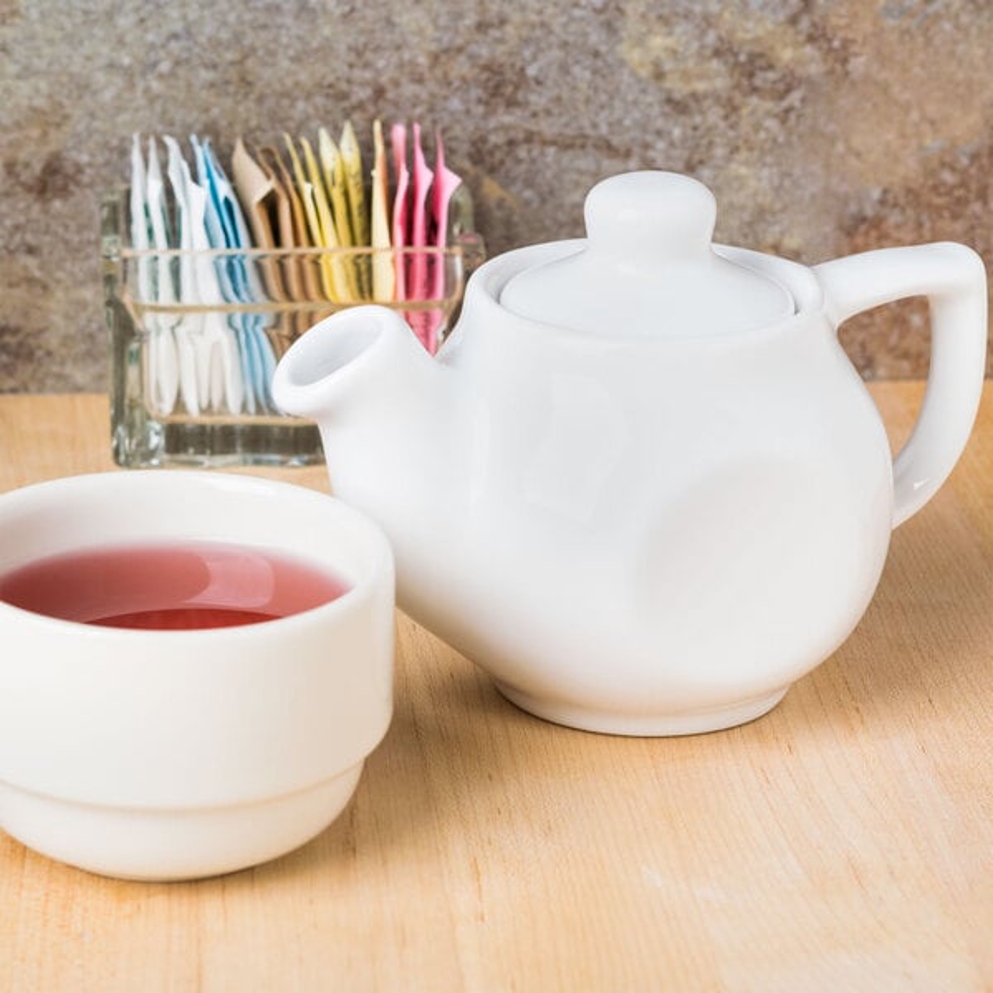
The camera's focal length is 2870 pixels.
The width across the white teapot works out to 0.150 m.
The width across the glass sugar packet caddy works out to 0.094 m.
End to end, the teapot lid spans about 0.063 m.
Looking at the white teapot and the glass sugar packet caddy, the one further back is the glass sugar packet caddy.
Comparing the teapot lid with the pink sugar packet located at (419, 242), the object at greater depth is the pink sugar packet.
